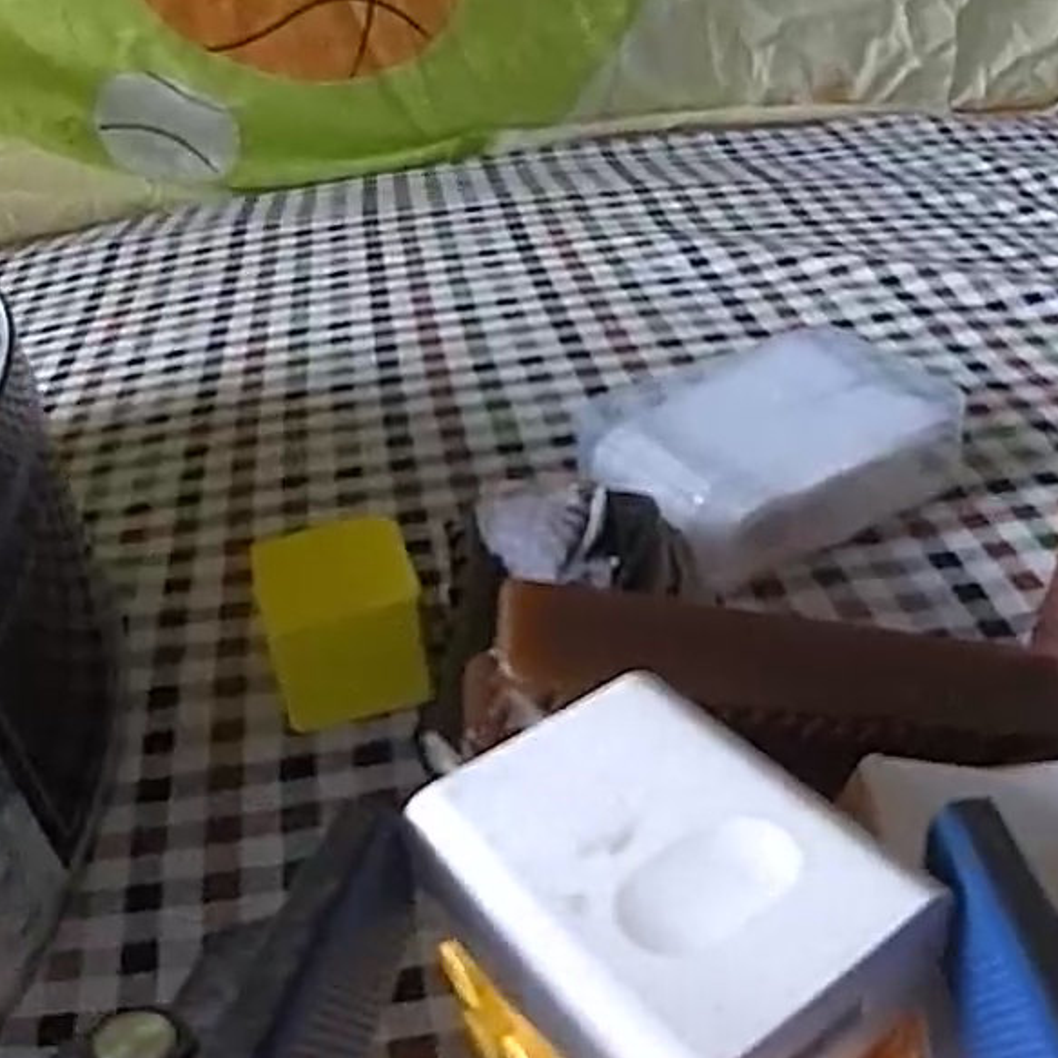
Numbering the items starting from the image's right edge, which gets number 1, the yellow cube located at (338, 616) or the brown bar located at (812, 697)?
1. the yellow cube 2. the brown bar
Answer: 2
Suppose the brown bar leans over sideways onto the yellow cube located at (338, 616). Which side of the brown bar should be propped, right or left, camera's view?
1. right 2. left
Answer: 2
